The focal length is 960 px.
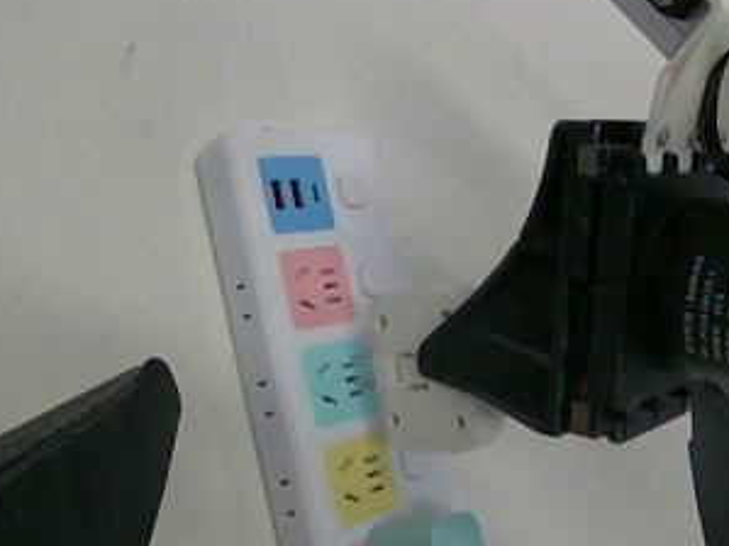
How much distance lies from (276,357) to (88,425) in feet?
0.909

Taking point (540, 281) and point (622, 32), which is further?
point (622, 32)

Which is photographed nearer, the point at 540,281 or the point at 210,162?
the point at 540,281

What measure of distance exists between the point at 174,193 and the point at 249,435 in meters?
0.108

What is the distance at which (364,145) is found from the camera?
452 millimetres

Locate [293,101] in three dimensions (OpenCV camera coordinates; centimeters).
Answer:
(-3.3, -8.4, 47.2)

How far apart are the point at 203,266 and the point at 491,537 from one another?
20.2cm

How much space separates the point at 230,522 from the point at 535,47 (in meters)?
0.363

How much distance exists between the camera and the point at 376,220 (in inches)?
17.58

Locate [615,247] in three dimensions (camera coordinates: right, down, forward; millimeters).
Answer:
(73, -7, 273)

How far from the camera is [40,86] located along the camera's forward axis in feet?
1.294

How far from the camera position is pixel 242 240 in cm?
40.5

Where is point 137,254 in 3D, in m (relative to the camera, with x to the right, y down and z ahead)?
(-0.092, -0.007, 0.402)

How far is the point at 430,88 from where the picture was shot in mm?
536

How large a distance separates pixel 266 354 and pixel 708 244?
19.7 cm

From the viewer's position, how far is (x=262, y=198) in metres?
0.409

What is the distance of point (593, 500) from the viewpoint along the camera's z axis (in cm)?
53.8

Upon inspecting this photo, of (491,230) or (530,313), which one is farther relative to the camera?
(491,230)

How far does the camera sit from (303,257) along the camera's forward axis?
0.415 metres

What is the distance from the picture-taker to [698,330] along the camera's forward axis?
0.265 meters

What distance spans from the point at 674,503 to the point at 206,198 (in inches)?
14.05

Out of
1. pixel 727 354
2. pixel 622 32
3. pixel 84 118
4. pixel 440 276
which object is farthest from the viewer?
pixel 622 32

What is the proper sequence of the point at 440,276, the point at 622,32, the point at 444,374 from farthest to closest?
the point at 622,32
the point at 440,276
the point at 444,374
